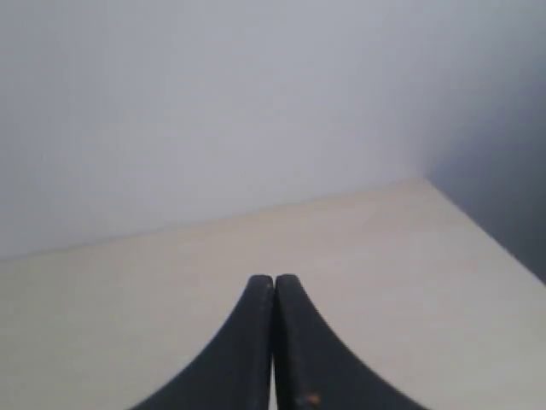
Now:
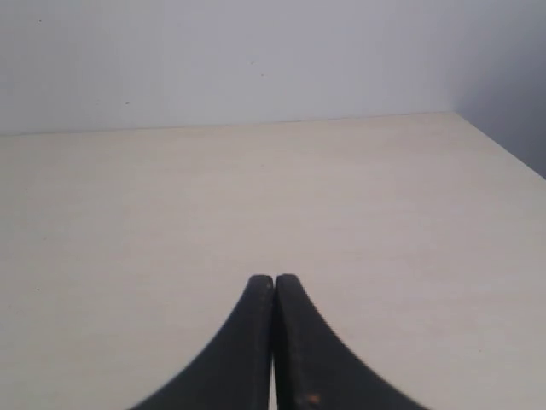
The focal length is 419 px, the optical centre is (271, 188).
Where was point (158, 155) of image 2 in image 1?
[158, 259]
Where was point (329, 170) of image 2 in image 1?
[314, 259]
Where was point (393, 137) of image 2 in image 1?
[370, 213]
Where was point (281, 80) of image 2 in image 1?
[262, 174]
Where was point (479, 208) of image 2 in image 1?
[449, 289]
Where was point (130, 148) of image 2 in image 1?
[132, 254]
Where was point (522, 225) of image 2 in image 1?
[487, 304]
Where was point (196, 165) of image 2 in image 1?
[194, 267]
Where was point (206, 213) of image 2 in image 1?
[208, 323]
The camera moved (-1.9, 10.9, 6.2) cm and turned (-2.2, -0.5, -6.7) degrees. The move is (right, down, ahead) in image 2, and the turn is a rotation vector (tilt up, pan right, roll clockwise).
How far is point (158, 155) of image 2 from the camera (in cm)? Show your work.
In image 1: (158, 259)
Lens distortion: small
Corrected for the turn = (158, 259) rotated by (2.2, 0.5, 6.7) degrees = (156, 229)
Shift in y = 229 - 155 = 74 px
Pixels from centre = 229 - 188 = 41 px
Depth = (focal length * move down - pixels from centre * move ahead) / shift = (419 * 10.9 - 41 * 6.2) / 74 = (4567.1 - 254.2) / 74 = 4312.9 / 74 = 58.3 cm
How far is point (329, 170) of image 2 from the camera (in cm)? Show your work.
In image 1: (314, 259)
Lens distortion: small
Corrected for the turn = (314, 259) rotated by (2.2, 0.5, 6.7) degrees = (310, 247)
Shift in y = 247 - 170 = 77 px
Pixels from centre = 247 - 188 = 59 px
Depth = (focal length * move down - pixels from centre * move ahead) / shift = (419 * 10.9 - 59 * 6.2) / 77 = (4567.1 - 365.8) / 77 = 4201.3 / 77 = 54.6 cm
